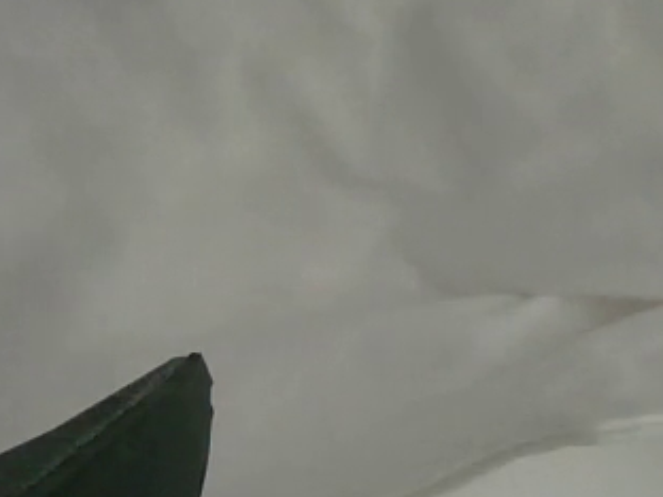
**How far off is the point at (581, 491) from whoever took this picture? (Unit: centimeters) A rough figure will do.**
37 centimeters

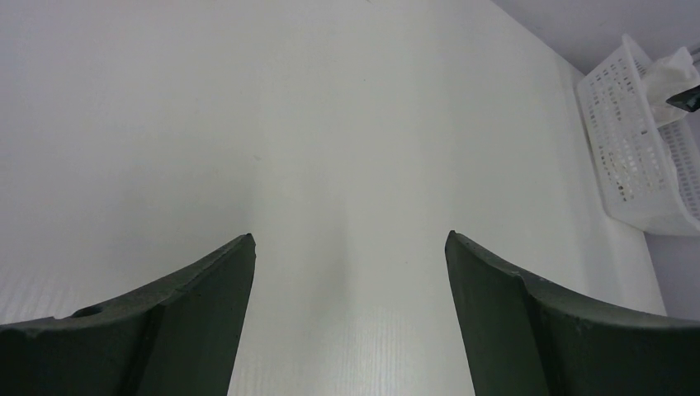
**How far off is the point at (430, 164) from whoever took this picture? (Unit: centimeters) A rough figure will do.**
37 centimeters

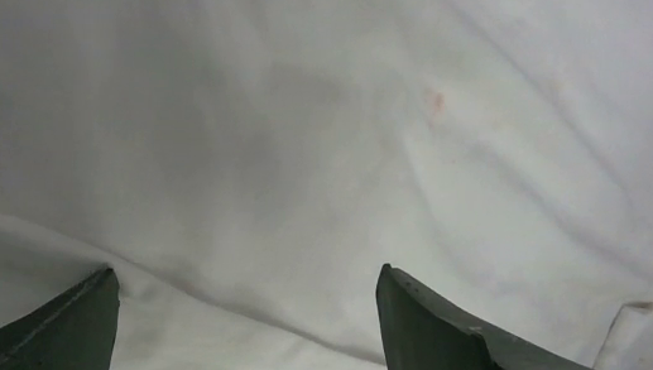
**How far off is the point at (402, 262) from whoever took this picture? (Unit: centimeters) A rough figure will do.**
22 centimeters

